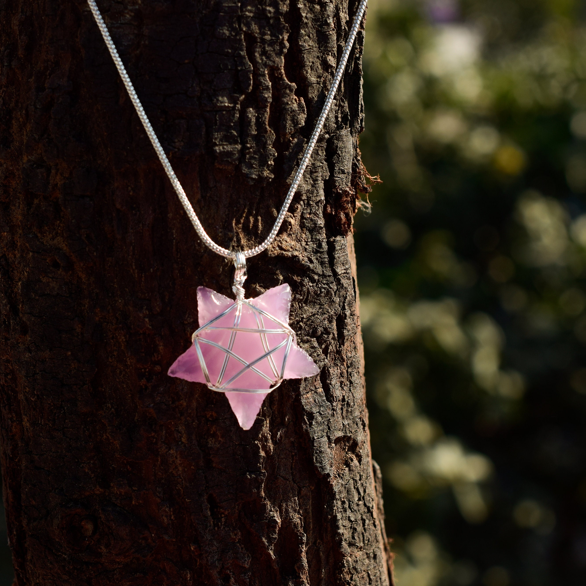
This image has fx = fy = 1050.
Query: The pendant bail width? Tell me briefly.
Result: To grasp the pendant bail, the gripper must open about 0.3 centimetres.
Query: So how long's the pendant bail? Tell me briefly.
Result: The longest measurement of the pendant bail is around 1.2 centimetres.
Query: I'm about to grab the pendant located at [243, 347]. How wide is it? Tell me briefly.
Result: The true width of the pendant located at [243, 347] is 3.0 centimetres.
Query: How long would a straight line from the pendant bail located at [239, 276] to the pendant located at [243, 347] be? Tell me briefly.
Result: The pendant bail located at [239, 276] and the pendant located at [243, 347] are 2.0 centimetres apart.
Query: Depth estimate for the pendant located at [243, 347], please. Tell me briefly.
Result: In camera coordinates, the pendant located at [243, 347] has a depth of 26.1 centimetres.
